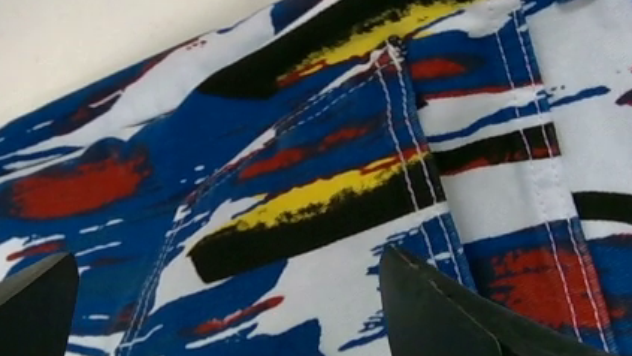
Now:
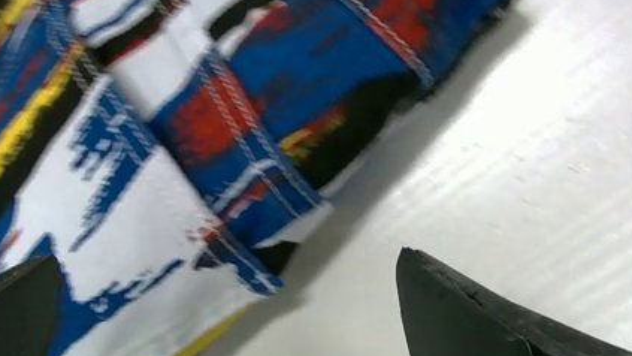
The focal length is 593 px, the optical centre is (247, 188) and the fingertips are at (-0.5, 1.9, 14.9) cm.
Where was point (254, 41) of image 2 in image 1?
out of view
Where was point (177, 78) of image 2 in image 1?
[516, 224]
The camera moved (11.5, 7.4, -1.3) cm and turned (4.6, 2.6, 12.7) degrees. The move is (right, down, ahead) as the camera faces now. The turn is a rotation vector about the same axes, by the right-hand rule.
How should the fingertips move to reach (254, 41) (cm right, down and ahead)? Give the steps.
In image 1: out of view, so can't triangulate
Estimated depth ≈ 18.4 cm
Right of the camera = (x - centre x) · depth / focal length = (254 - 247) · 18.4 / 593 = 0.2 cm
Down from the camera = (y - centre y) · depth / focal length = (41 - 188) · 18.4 / 593 = -4.6 cm
From the fingertips = (right, down, depth) - fingertips = (0.2, -4.6, 18.4) - (-0.5, 1.9, 14.9) = (0.7, -6.5, 3.5) cm
Is that point where the fingertips would close? no
